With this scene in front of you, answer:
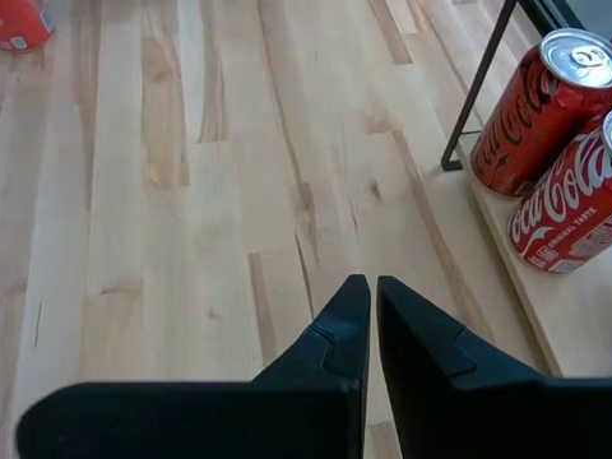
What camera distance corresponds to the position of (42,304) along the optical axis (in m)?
0.35

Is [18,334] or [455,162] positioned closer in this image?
[18,334]

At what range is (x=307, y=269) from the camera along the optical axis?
0.36 meters

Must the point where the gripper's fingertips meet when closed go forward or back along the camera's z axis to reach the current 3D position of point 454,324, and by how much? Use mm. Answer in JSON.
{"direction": "back", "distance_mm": 34}

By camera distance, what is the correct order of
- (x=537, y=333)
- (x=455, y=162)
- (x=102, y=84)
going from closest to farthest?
(x=537, y=333) → (x=455, y=162) → (x=102, y=84)

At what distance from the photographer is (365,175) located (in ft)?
1.33

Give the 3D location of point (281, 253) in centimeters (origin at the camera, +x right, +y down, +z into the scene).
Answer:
(-2.1, 2.0, 36.6)

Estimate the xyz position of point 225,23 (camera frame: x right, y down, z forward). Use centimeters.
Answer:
(-9.7, -25.1, 50.8)

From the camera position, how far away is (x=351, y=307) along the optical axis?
8.4cm

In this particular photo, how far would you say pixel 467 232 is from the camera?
14.75 inches

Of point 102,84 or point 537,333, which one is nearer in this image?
point 537,333

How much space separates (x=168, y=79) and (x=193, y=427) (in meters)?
0.48

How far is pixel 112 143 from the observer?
0.42 metres

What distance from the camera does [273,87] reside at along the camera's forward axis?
45.9cm

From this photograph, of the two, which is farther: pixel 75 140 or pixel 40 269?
pixel 75 140

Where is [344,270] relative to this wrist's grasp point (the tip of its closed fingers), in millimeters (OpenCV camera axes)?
(15, 18, 250)

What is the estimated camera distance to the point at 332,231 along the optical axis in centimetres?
37.6

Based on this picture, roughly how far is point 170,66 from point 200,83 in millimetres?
44

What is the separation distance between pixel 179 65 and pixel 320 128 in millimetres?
180

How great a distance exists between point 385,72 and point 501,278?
0.27 meters

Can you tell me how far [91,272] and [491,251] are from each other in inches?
13.71

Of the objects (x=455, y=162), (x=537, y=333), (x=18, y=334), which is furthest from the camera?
(x=455, y=162)

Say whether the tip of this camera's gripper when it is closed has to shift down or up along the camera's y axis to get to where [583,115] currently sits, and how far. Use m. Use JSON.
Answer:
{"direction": "up", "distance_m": 0.090}

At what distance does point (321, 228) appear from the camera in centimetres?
37.7

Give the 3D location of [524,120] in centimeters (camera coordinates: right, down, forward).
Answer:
(15.0, -7.5, 26.9)

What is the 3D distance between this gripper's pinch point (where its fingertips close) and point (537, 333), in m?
0.25

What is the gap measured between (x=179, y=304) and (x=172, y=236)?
0.06 m
